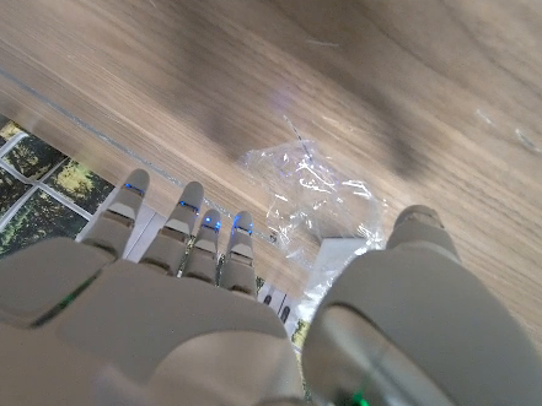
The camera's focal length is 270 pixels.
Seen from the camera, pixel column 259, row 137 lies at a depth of 8 inches.
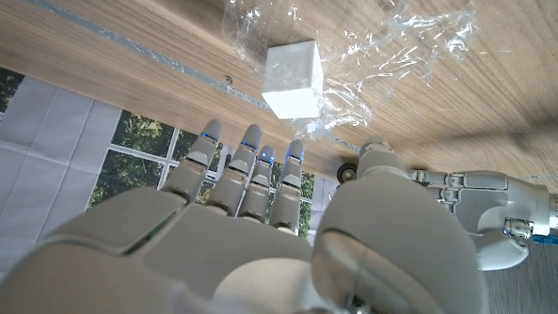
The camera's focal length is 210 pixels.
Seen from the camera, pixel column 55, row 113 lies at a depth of 17 inches.
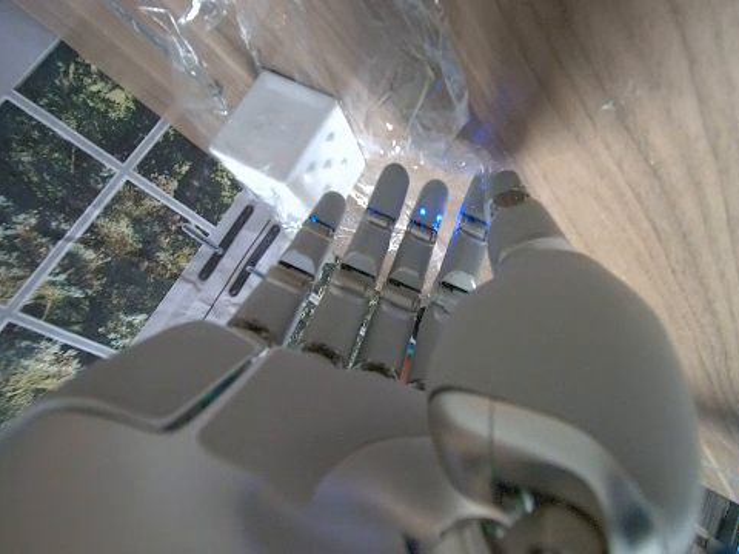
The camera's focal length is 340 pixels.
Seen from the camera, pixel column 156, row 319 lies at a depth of 21 inches.
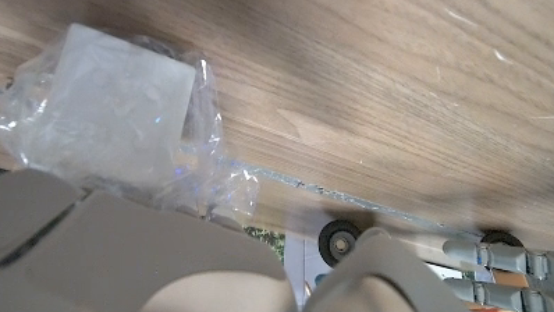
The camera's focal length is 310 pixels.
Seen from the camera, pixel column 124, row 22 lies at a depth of 4 inches.
